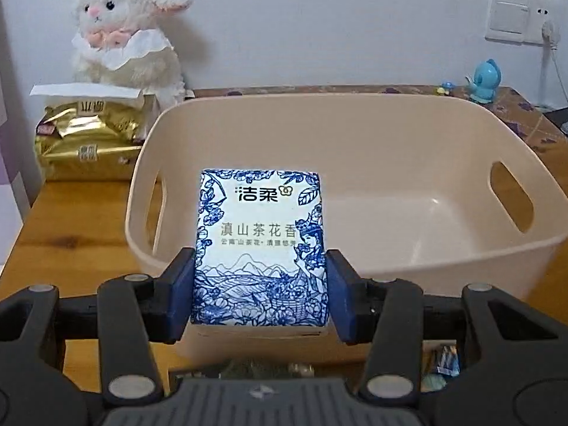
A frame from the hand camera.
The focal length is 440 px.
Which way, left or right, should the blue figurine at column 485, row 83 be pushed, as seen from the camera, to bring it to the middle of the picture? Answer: Left.
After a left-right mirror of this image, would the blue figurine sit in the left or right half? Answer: Left.
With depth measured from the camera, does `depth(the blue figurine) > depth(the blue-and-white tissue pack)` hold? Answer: Yes.
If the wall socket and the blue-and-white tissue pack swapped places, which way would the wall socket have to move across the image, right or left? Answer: Left.
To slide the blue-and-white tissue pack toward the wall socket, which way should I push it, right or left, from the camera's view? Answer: Right.
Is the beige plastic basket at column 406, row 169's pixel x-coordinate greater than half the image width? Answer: Yes.
